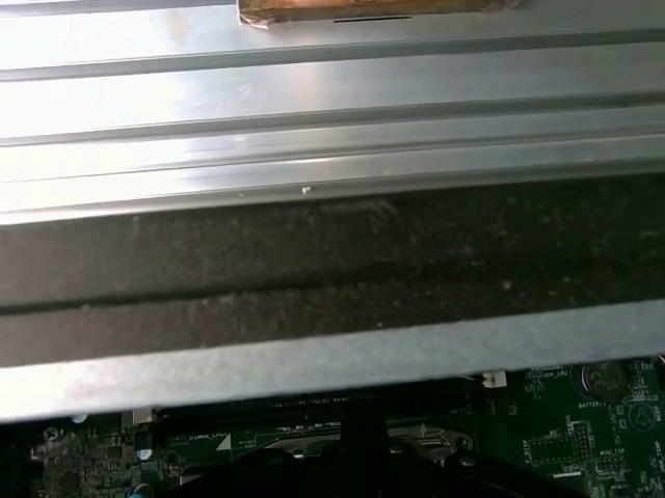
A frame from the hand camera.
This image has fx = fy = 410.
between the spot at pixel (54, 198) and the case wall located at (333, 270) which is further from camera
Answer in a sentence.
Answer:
Comparing the spot at pixel (54, 198) with the case wall located at (333, 270), the object at greater depth is the spot at pixel (54, 198).
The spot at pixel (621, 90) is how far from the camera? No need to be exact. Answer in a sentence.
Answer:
The depth at the spot at pixel (621, 90) is 0.23 metres.
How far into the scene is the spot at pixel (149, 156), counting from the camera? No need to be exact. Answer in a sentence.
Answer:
Relative to the camera, the spot at pixel (149, 156) sits at a depth of 0.22 metres.
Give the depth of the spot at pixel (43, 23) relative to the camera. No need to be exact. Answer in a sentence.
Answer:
The camera sees the spot at pixel (43, 23) at a depth of 0.23 metres.
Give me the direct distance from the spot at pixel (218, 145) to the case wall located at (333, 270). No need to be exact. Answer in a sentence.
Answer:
In the real scene, the spot at pixel (218, 145) and the case wall located at (333, 270) are separated by 0.20 metres, point to point.
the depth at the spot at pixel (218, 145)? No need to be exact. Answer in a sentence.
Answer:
From the lens, the spot at pixel (218, 145) is about 0.22 metres away.
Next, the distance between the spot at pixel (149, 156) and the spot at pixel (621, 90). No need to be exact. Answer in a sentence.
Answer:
A string stretched from the spot at pixel (149, 156) to the spot at pixel (621, 90) would measure 0.27 metres.
